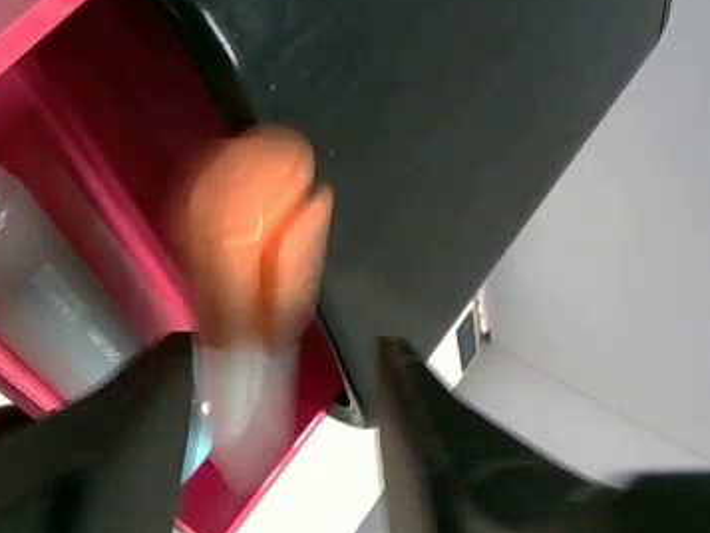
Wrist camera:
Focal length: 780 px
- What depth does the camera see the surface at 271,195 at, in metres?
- Somewhere near 0.124 metres.
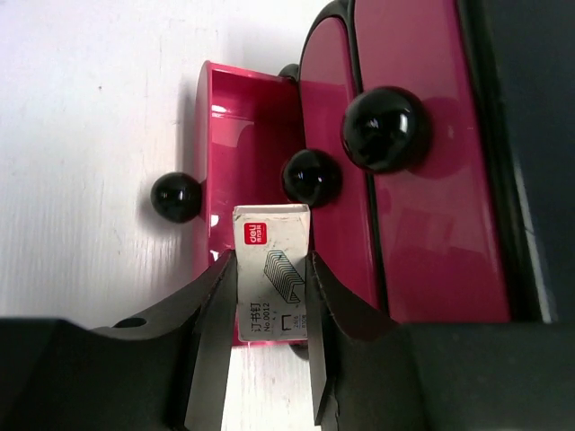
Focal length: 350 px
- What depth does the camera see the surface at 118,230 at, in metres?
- Somewhere near 0.221 metres.
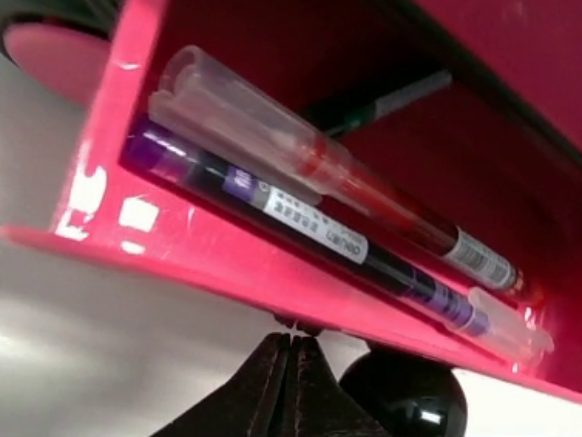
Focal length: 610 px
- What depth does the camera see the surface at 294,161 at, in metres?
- Somewhere near 0.119 metres.
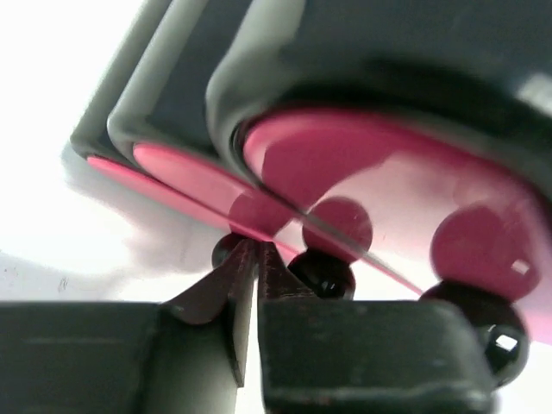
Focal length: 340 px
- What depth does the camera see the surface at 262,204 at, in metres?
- Somewhere near 0.108 metres.
